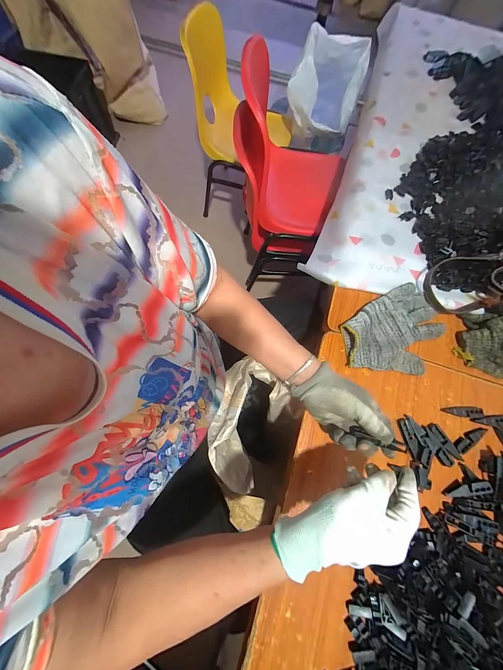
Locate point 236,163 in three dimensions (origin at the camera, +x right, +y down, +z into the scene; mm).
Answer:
(-60, -654, 905)

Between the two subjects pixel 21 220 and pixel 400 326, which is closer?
pixel 21 220

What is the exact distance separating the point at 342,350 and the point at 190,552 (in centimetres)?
36.2

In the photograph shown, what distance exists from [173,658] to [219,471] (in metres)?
0.57

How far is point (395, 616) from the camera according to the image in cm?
30.7

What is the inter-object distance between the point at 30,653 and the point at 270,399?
16.17 inches

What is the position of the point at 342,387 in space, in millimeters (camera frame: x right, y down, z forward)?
(121, 72, 316)

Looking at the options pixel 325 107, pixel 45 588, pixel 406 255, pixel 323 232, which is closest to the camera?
pixel 45 588

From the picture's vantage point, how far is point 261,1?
5.241 ft

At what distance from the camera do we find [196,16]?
0.73 meters

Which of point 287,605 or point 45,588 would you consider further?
point 287,605

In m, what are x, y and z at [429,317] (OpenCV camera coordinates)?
(0.334, -0.032, 0.450)

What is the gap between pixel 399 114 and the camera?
614 millimetres

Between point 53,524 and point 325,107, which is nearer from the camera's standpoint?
point 53,524

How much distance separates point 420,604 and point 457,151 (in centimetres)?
88.3

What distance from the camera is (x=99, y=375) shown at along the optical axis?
0.16 metres

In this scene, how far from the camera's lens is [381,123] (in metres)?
0.61

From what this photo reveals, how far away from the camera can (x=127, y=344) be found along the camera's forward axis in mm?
196

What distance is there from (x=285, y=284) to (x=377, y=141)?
598mm

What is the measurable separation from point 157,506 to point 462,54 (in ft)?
4.49

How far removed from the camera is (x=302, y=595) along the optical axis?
0.33m

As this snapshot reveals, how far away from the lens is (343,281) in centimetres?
46.4

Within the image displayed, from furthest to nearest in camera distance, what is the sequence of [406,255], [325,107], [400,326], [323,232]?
[325,107]
[323,232]
[406,255]
[400,326]
